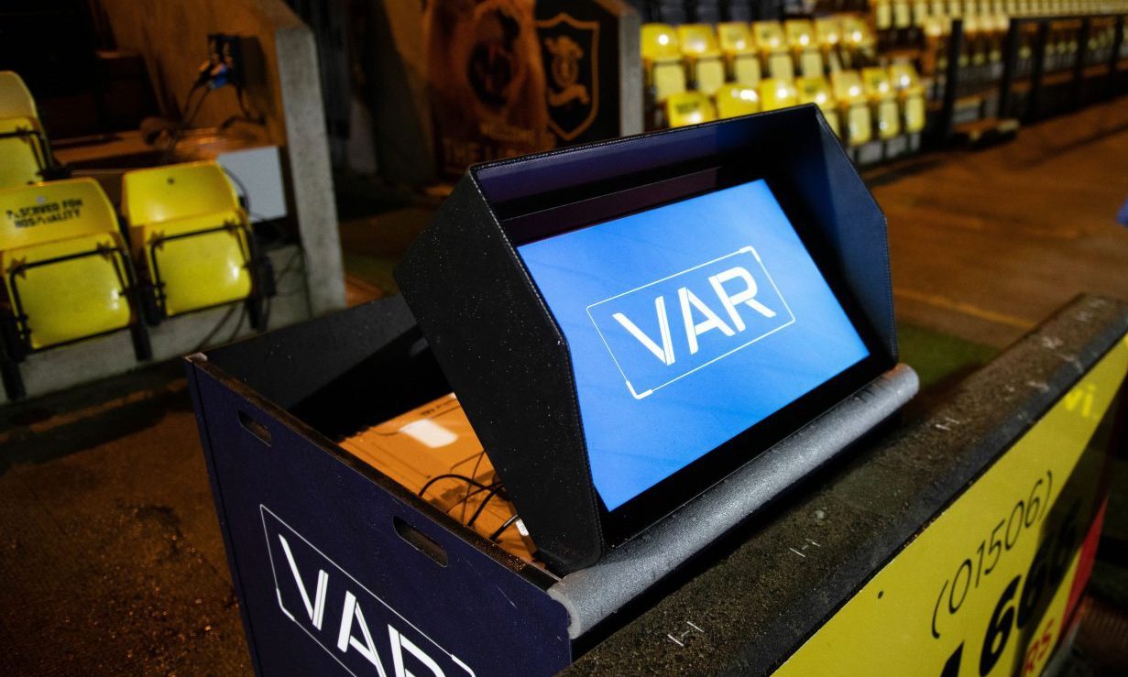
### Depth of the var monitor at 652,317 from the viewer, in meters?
about 1.38m

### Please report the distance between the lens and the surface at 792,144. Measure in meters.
about 1.62m

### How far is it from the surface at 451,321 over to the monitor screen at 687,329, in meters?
about 0.33m

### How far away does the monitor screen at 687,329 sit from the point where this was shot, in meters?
about 1.41m

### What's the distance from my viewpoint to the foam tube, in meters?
about 1.31m

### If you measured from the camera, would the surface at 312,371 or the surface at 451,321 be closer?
the surface at 451,321

